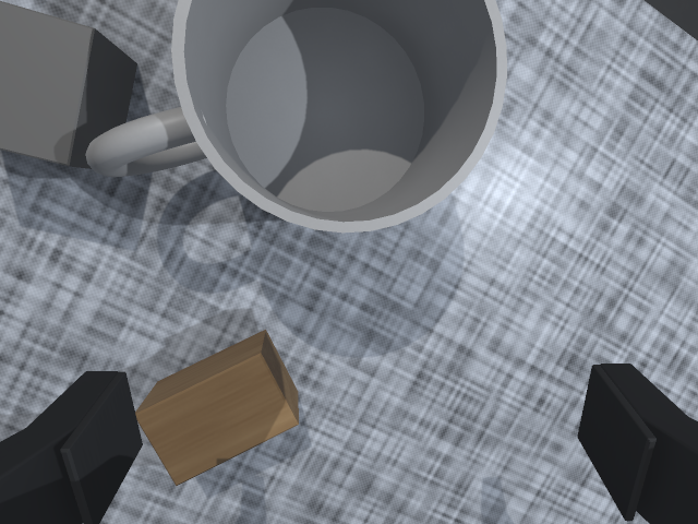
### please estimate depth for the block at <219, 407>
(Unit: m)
0.186m

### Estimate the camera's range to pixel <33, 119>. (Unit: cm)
15.8cm

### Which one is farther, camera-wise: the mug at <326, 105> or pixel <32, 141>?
The mug at <326, 105>

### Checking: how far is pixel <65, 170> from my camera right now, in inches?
7.9in

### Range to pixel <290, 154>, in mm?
206mm

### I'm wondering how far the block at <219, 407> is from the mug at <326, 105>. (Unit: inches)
5.0in

